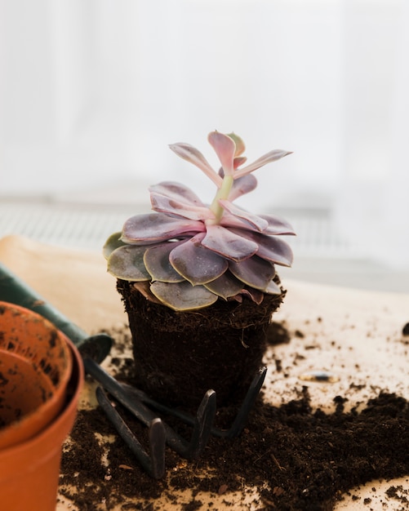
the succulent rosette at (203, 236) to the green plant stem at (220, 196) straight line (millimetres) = 27
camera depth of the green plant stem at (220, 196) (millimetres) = 728
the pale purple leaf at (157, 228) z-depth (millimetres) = 726
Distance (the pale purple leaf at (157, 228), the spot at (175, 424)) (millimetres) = 122
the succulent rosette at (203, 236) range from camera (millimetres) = 724
